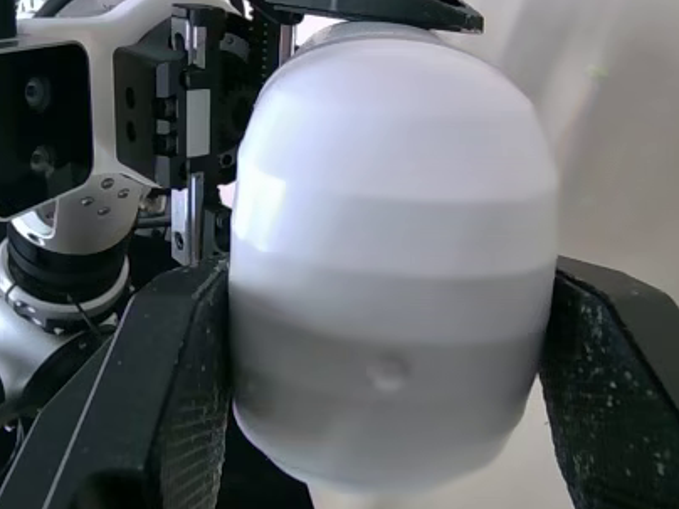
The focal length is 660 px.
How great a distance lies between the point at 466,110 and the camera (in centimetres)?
8.0

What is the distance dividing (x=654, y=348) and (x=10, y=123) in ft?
0.458

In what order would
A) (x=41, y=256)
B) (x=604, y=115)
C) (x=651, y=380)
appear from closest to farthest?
(x=651, y=380), (x=604, y=115), (x=41, y=256)

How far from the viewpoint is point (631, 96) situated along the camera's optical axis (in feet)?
0.486

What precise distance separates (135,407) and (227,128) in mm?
133

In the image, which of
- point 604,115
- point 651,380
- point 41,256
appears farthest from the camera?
point 41,256

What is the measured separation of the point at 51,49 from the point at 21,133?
23 mm

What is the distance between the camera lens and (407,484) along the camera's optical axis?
84mm

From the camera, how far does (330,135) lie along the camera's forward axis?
0.078 meters

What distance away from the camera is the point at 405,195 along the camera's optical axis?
0.075 m

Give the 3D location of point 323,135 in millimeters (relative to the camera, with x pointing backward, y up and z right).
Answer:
(-78, 14, -2)

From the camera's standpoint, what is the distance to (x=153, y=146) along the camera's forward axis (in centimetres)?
17.8

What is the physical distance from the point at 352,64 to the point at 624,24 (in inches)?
3.93

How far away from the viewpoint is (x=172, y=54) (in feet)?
0.553

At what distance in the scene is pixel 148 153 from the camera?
0.181 meters

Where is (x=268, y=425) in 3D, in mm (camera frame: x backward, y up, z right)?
(-88, -23, -10)

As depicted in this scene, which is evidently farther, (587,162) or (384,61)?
(587,162)

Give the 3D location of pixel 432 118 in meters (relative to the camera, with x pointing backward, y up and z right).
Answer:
(-0.079, 0.016, 0.011)

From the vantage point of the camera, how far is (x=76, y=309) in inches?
13.15

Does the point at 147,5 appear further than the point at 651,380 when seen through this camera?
Yes

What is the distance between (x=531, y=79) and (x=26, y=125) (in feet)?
0.444

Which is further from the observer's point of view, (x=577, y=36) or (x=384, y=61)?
(x=577, y=36)

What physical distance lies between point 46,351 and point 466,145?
1.050ft
